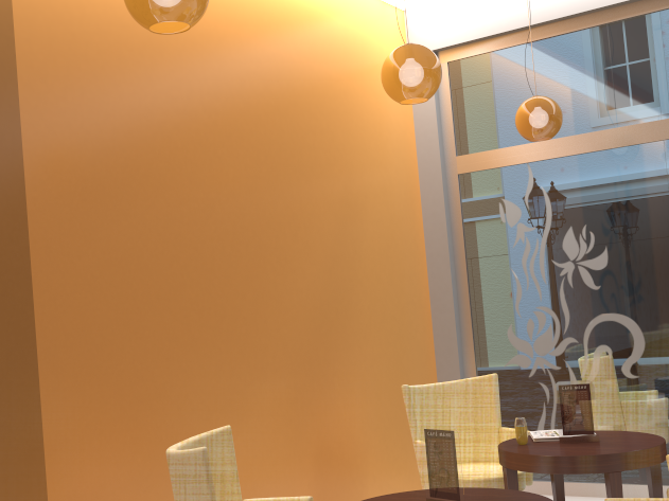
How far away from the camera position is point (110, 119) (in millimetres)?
4700

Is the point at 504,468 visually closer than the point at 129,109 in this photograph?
No

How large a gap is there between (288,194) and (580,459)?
2.40 metres

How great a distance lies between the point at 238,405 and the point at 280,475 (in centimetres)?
59

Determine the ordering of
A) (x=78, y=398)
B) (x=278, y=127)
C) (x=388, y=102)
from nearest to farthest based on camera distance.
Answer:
(x=78, y=398)
(x=278, y=127)
(x=388, y=102)

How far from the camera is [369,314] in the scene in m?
6.71

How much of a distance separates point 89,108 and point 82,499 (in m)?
1.88

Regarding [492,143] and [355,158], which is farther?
[492,143]

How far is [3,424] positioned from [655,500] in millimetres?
2681

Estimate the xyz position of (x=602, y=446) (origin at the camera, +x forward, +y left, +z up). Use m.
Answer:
(5.03, -1.41, -1.03)

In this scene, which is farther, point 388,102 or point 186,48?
point 388,102

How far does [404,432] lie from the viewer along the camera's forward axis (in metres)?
6.97

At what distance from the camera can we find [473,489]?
4124 millimetres

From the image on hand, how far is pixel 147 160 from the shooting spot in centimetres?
490

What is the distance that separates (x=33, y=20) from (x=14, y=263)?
3.81ft

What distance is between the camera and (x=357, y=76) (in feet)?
22.8

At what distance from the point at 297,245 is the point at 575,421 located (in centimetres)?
199

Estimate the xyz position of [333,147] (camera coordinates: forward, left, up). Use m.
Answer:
(6.54, 0.01, 0.71)

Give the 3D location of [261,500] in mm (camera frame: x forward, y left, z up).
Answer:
(4262, 334, -1145)

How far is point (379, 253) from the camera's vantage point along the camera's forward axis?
22.7 ft

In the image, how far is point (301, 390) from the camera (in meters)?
5.89

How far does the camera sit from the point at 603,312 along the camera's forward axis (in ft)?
22.8

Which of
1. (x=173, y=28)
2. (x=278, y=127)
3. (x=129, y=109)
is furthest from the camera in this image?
(x=278, y=127)
